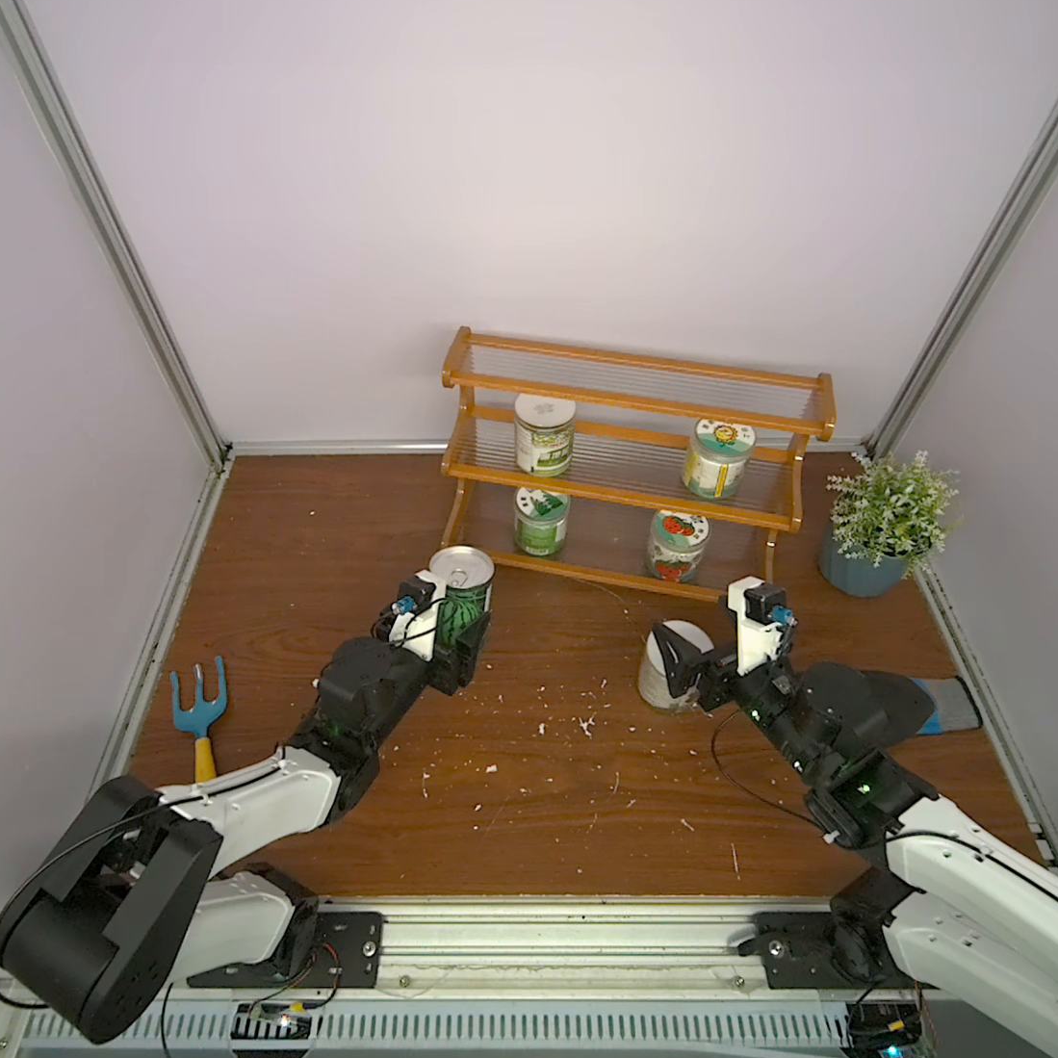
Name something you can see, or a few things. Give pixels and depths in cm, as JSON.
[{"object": "white green seed can", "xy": [544, 424], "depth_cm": 92.0}, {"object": "yellow green lidded seed jar", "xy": [715, 466], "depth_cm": 90.7}, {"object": "strawberry seed can", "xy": [678, 538], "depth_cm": 97.9}, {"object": "aluminium rail frame", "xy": [575, 997], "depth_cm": 72.6}, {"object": "blue garden fork yellow handle", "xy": [203, 715], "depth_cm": 92.9}, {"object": "potted green plant", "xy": [889, 518], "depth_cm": 90.6}]
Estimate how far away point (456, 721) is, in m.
0.910
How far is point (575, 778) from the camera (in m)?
0.869
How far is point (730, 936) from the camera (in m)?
0.779
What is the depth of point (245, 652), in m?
0.983
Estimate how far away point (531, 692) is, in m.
0.946
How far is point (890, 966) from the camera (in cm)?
63.4
